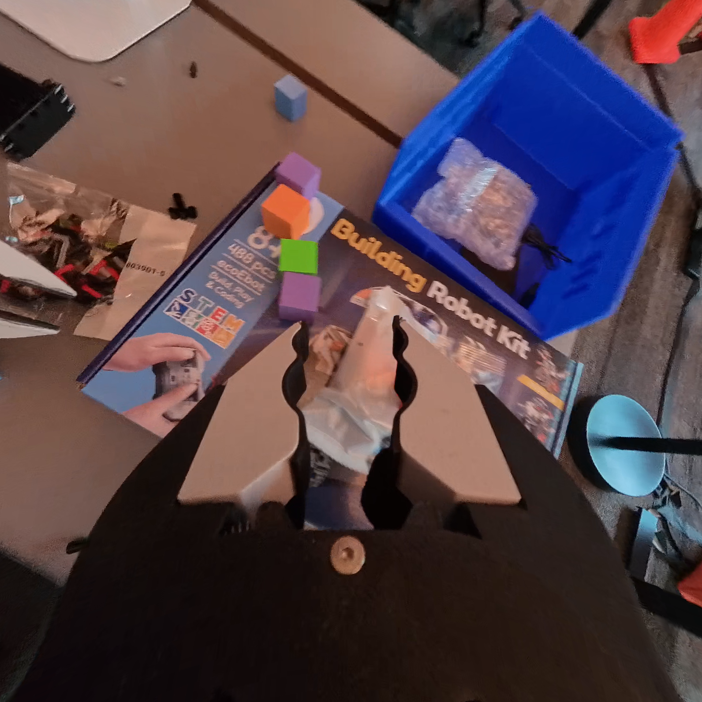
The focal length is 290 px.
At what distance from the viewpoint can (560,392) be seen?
25.8 cm

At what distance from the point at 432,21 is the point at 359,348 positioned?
91.07 inches

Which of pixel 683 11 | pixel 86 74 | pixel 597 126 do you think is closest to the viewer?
pixel 86 74

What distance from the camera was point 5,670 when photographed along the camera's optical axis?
0.554 feet

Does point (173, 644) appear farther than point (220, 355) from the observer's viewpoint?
No

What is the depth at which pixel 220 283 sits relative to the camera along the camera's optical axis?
212 millimetres

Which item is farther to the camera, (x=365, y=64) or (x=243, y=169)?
(x=365, y=64)

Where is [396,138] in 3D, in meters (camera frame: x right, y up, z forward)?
(0.055, 0.262, 0.364)

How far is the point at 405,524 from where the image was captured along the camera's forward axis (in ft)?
0.19

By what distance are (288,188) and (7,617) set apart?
0.32m

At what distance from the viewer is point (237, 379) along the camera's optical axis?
93 mm

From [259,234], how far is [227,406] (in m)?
0.18

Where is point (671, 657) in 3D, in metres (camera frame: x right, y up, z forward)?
(1.124, -1.080, 1.040)

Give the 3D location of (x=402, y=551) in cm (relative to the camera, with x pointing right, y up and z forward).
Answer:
(0.9, -3.4, 5.0)

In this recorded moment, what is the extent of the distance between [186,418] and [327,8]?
562 millimetres

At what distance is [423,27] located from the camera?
1.57 metres

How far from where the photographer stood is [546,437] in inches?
9.57

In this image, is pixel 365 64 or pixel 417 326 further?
pixel 365 64

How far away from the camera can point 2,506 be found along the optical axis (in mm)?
199

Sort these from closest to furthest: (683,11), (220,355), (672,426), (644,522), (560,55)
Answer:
(220,355) < (560,55) < (644,522) < (672,426) < (683,11)

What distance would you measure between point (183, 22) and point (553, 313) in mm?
511

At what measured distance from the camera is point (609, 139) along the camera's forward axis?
356mm

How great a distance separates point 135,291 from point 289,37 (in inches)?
14.60
